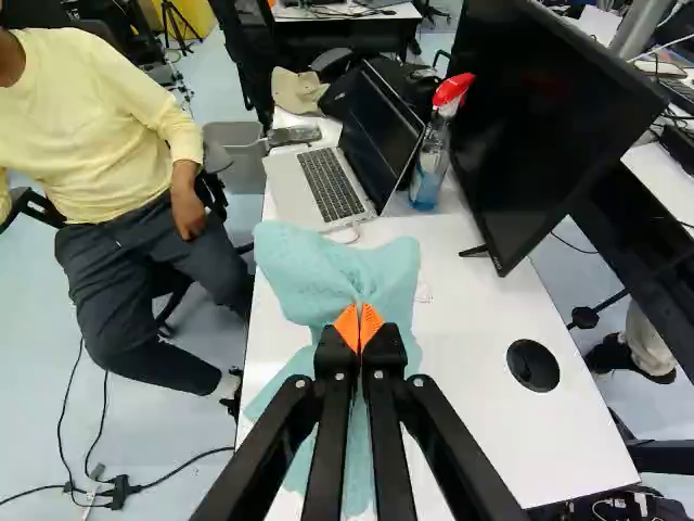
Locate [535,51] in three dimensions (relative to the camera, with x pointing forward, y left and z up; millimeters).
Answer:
(362, -258, 318)

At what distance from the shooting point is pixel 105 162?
667 millimetres

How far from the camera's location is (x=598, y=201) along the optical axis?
51.3 cm

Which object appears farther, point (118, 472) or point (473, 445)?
point (118, 472)

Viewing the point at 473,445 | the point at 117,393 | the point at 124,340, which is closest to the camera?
the point at 473,445

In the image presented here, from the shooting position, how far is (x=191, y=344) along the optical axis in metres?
1.23

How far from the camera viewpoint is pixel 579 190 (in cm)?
32.4

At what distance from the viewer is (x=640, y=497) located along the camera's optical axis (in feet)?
2.57

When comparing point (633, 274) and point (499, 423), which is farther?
point (633, 274)

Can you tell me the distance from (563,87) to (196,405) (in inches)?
57.88

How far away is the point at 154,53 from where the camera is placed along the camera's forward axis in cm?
227.2

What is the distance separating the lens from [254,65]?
119.6 cm

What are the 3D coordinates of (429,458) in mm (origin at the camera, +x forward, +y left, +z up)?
(110, -31, -80)

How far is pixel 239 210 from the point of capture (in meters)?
1.69

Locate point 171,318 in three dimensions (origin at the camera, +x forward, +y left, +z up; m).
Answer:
(1.297, 0.934, -0.237)

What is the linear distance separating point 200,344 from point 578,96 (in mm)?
1491

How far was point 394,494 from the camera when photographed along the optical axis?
3.18 inches

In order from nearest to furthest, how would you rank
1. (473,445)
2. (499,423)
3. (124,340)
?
(473,445) < (499,423) < (124,340)

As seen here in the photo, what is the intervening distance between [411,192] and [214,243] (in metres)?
0.61

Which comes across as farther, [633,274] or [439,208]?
[439,208]

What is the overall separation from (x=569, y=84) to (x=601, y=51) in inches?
1.89

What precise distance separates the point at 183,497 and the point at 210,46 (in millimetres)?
4387

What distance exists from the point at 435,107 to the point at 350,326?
1.655ft
